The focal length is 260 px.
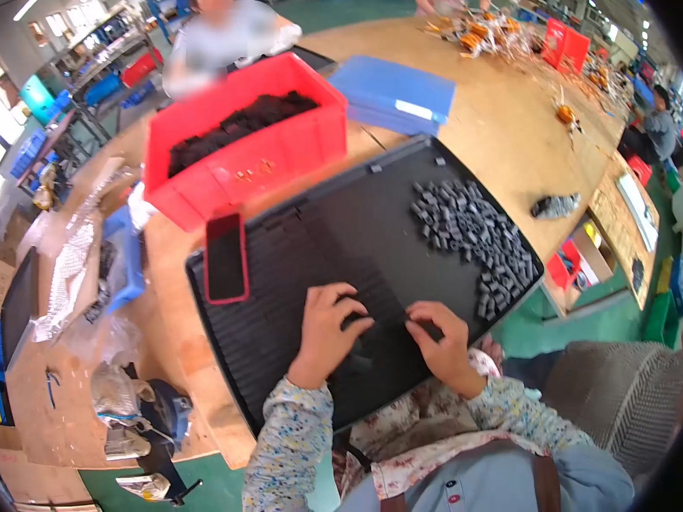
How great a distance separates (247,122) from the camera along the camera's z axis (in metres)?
0.508

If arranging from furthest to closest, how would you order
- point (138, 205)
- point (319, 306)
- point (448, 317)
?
point (138, 205) → point (319, 306) → point (448, 317)

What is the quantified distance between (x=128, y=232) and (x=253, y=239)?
1.095 ft

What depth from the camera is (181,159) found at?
0.463 metres

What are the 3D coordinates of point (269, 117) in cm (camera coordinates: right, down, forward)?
(-15.3, -30.5, 50.8)

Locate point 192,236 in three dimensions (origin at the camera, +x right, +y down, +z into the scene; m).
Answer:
(-0.312, -0.039, 0.491)

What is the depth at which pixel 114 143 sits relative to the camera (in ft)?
2.394

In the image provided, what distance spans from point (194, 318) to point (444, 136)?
2.264 ft

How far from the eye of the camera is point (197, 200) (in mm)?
432

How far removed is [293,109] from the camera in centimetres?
50.5

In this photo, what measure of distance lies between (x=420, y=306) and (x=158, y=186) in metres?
0.475

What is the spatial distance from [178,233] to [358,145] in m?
0.441

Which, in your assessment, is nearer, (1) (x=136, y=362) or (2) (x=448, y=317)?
(2) (x=448, y=317)

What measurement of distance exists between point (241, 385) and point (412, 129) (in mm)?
611

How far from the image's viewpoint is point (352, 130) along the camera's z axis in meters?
0.564

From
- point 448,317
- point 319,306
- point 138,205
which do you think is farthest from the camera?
point 138,205

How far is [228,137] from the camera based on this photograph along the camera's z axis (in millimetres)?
454

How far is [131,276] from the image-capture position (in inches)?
16.33

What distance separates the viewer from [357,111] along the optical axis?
0.527m

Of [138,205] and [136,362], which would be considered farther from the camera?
[138,205]

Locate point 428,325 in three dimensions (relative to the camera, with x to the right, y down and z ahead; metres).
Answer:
(0.119, 0.094, 0.337)

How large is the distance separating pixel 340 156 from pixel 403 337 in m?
0.369
